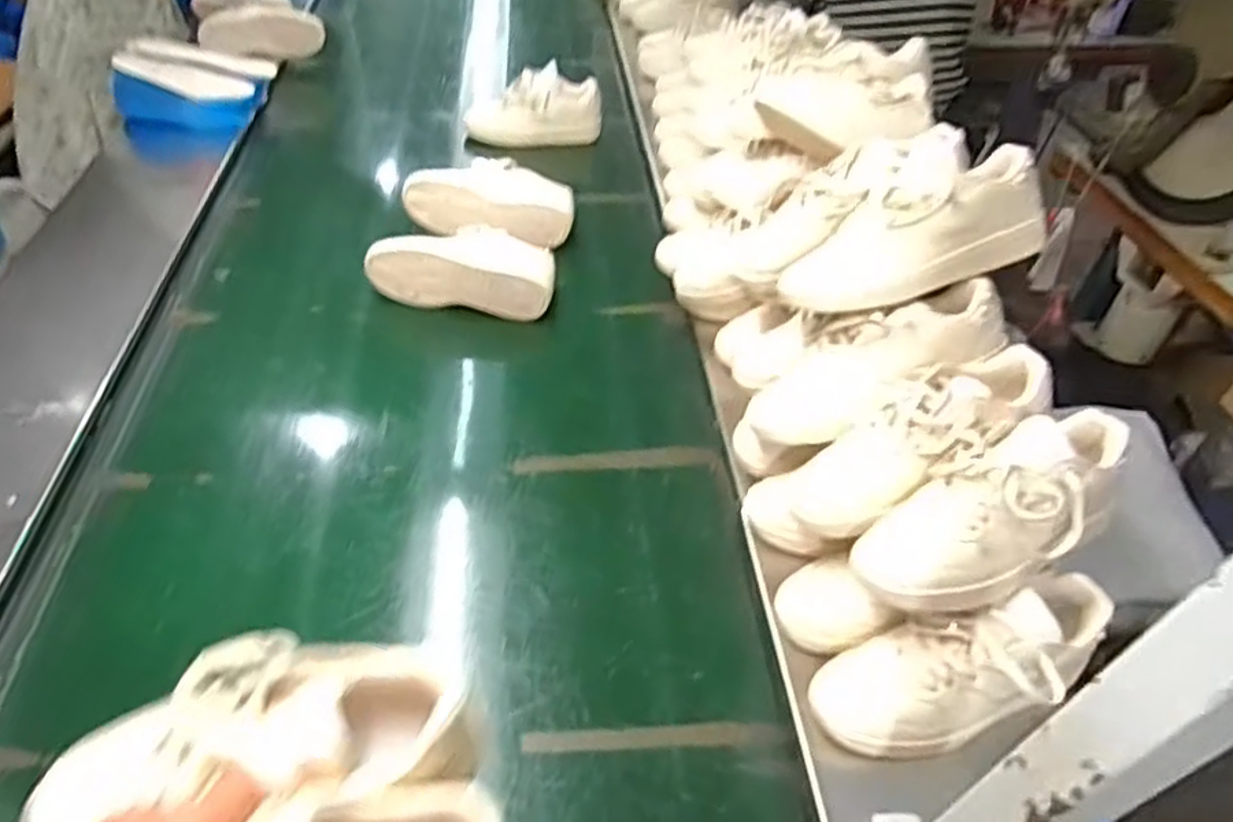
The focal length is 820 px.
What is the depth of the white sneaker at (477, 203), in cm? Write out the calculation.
Opposite edges: (401, 187), (574, 210)
True size parallel to the image plane ≈ 28.5 cm
Apparent size = √((574 - 401)² + (210 - 187)²) = 175 px
Distance = focal length × true size / apparent size = 820 × 28.5 / 175 = 133.5 cm
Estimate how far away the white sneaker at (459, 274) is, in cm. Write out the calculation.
Opposite edges: (365, 255), (554, 281)
True size parallel to the image plane ≈ 28.4 cm
Apparent size = √((554 - 365)² + (281 - 255)²) = 191 px
Distance = focal length × true size / apparent size = 820 × 28.4 / 191 = 121.9 cm
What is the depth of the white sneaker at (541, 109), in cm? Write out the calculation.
Opposite edges: (465, 114), (601, 106)
True size parallel to the image plane ≈ 26.2 cm
Apparent size = √((601 - 465)² + (114 - 106)²) = 136 px
Distance = focal length × true size / apparent size = 820 × 26.2 / 136 = 158.0 cm
